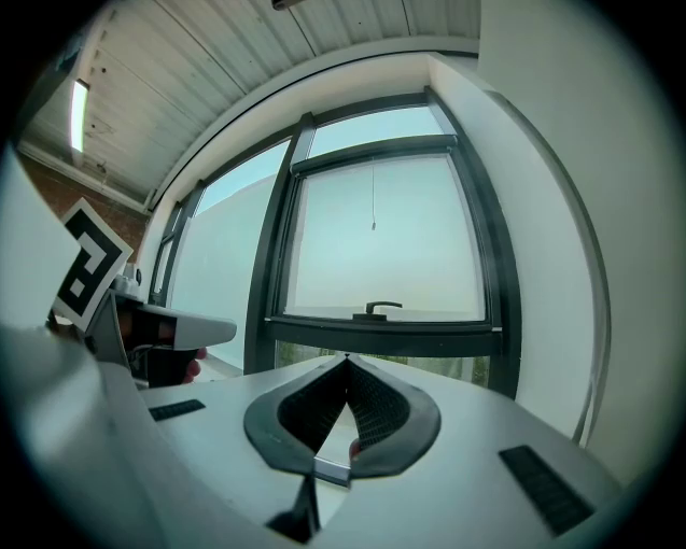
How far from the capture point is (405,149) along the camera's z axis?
0.588m

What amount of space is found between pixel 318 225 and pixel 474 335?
2.419 ft

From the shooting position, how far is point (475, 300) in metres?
0.444

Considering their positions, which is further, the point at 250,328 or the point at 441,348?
the point at 250,328

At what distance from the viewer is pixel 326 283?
649 millimetres

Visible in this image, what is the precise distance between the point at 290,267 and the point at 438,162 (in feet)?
2.843

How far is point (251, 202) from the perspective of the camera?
96.9 centimetres

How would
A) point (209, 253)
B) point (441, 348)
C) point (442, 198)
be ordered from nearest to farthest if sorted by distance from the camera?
1. point (441, 348)
2. point (442, 198)
3. point (209, 253)

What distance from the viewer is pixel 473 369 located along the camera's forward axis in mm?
409

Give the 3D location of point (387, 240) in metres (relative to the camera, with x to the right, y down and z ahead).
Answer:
(0.171, -0.132, 0.610)

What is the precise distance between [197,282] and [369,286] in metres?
1.329

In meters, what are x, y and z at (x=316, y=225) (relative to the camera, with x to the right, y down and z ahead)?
(-0.128, -0.232, 0.747)

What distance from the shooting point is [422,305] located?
1.658ft

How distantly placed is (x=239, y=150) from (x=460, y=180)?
73.95 inches

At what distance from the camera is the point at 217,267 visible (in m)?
0.956

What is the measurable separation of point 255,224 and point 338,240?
0.559 m

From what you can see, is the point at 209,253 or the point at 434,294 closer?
the point at 434,294

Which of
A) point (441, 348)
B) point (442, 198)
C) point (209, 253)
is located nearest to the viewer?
point (441, 348)

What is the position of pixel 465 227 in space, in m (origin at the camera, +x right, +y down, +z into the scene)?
(0.461, -0.177, 0.512)

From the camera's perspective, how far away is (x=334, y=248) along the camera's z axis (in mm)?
681

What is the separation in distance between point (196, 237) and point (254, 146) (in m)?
1.027

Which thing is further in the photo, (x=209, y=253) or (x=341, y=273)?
(x=209, y=253)

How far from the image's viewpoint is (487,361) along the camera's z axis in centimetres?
38.7
